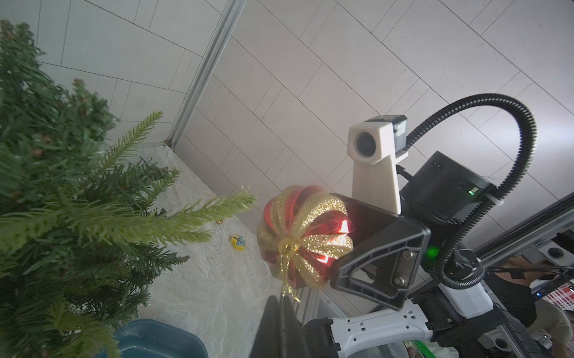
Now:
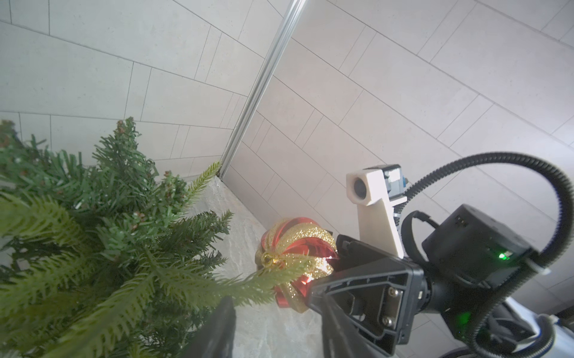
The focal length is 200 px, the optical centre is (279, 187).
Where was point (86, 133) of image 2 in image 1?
out of view
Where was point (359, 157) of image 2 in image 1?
[316, 131]
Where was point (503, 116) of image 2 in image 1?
[435, 100]
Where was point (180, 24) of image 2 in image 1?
out of view
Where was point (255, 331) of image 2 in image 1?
[210, 298]
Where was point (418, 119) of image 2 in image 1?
[370, 97]
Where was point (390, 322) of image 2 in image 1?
moved
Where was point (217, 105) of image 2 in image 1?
[165, 62]
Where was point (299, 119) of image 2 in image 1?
[259, 88]
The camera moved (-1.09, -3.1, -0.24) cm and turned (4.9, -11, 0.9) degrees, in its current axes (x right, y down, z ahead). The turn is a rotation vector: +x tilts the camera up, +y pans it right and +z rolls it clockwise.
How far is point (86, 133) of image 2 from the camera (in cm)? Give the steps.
Same point in image 1: out of view, so can't triangulate
Depth ~ 43.3 cm
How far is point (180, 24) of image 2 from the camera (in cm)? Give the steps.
Same point in image 1: out of view, so can't triangulate
Depth ~ 44.8 cm
